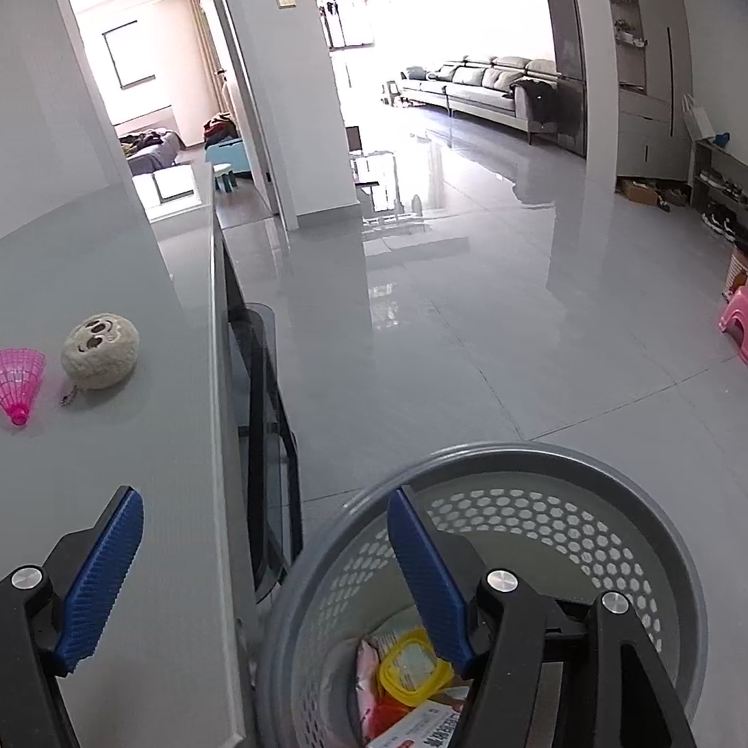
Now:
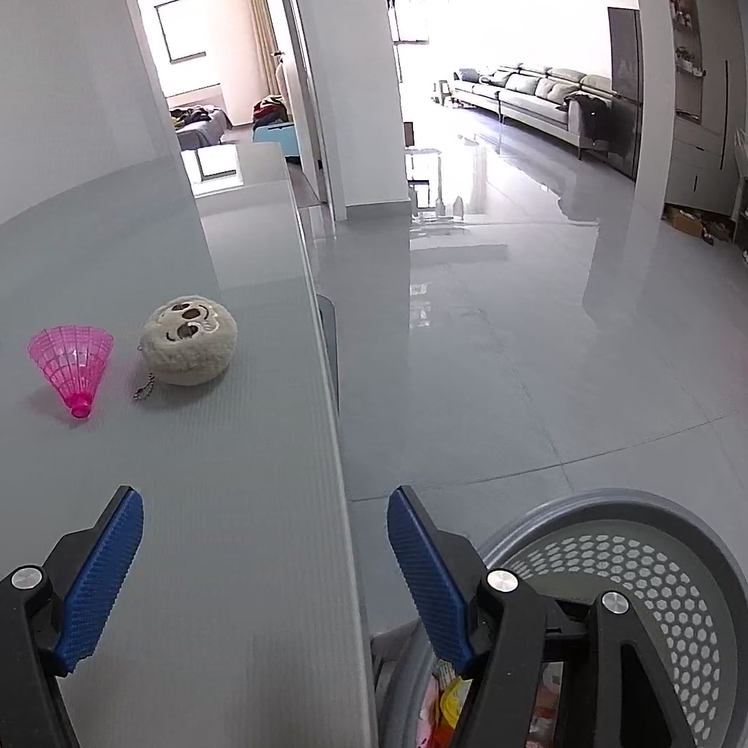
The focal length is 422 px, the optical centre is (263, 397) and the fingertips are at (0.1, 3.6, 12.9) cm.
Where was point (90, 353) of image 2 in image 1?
[25, 371]
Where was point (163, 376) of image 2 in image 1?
[80, 383]
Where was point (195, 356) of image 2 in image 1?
[99, 362]
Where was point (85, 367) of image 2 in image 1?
[22, 383]
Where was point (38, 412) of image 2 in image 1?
out of view
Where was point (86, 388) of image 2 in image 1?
[22, 400]
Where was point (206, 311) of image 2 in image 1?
[110, 324]
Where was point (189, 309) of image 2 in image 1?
[98, 324]
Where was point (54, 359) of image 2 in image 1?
out of view
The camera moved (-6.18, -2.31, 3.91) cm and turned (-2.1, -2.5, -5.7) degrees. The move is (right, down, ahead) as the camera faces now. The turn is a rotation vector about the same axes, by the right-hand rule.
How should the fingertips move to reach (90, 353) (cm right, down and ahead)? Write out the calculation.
Same point in image 1: (25, 371)
Lens distortion: too large to triangulate
Depth ≈ 30.3 cm
Right of the camera ≈ -13.3 cm
Down from the camera ≈ -3.4 cm
Offset = (right, down, depth) - fingertips = (-13.3, -3.4, 30.3) - (0.1, 3.6, 12.9) = (-13.4, -7.0, 17.4) cm
Is that point where the fingertips would close? no
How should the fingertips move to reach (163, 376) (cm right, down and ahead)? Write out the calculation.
Same point in image 1: (80, 383)
Lens distortion: too large to triangulate
Depth ≈ 27.6 cm
Right of the camera ≈ -6.7 cm
Down from the camera ≈ -1.4 cm
Offset = (right, down, depth) - fingertips = (-6.7, -1.4, 27.6) - (0.1, 3.6, 12.9) = (-6.8, -5.0, 14.7) cm
Is that point where the fingertips would close? no
